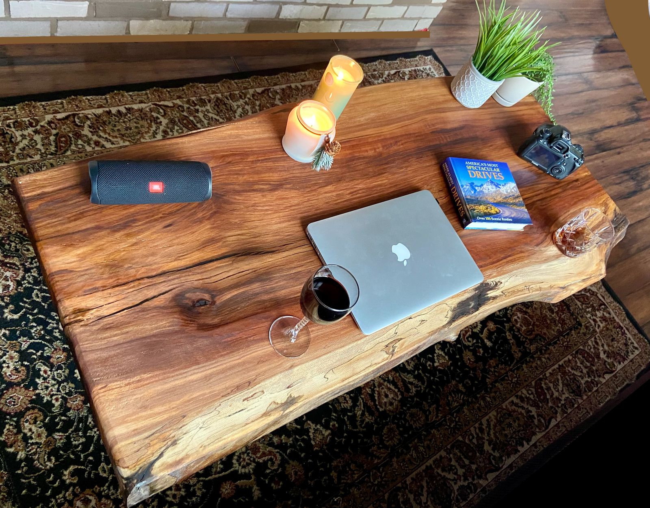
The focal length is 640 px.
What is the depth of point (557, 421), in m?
1.893
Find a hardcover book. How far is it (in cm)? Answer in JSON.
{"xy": [485, 194], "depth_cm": 145.0}
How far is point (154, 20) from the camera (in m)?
2.010
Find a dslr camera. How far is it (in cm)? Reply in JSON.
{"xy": [552, 150], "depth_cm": 156.0}
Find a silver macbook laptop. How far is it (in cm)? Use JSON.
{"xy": [396, 256], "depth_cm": 130.1}
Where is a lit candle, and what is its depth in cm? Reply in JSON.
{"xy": [339, 83], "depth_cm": 135.4}
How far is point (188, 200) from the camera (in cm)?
121.1
